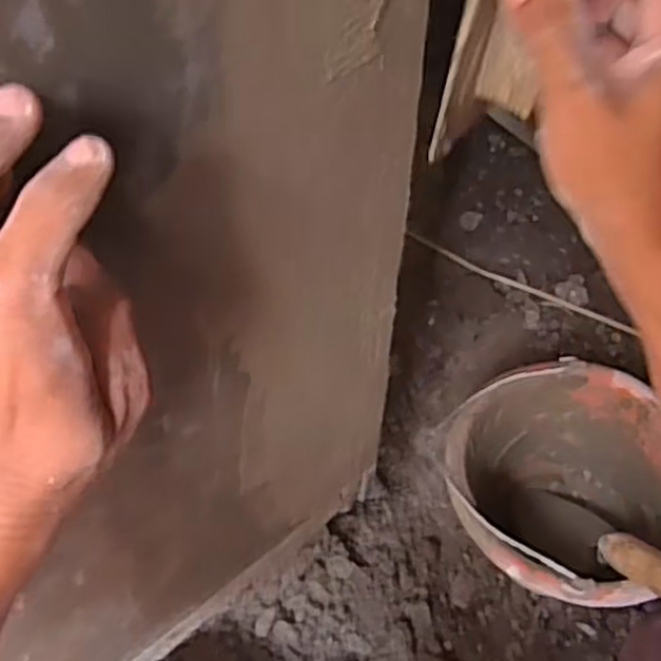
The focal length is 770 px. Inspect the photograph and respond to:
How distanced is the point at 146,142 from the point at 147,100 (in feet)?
0.059

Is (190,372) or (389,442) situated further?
(389,442)

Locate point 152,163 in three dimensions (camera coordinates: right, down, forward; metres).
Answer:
(-0.074, -0.069, 0.325)

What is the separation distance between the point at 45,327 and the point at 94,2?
11.5 centimetres

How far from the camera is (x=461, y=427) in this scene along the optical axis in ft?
2.568

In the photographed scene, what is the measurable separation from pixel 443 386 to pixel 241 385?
1.816 feet

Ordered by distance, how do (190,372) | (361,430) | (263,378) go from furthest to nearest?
(361,430), (263,378), (190,372)

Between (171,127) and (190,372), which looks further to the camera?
(190,372)

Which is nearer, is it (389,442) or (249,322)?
(249,322)

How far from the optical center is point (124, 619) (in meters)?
0.597

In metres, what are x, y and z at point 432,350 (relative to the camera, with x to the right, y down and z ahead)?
(0.138, 0.027, 1.037)

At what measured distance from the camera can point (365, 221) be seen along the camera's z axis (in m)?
0.457

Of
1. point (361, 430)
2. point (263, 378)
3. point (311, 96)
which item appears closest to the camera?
point (311, 96)

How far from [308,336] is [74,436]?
9.67 inches

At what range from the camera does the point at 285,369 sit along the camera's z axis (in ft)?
1.675

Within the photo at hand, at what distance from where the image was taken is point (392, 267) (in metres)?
0.519

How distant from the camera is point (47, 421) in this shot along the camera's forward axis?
10.40 inches

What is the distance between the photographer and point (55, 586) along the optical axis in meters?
0.492

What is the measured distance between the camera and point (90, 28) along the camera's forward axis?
0.891 feet

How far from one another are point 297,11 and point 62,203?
149 mm

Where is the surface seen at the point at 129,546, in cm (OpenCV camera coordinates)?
(-13.4, 14.4, 53.0)

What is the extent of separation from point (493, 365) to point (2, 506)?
784mm

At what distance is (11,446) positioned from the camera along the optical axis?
0.271 metres
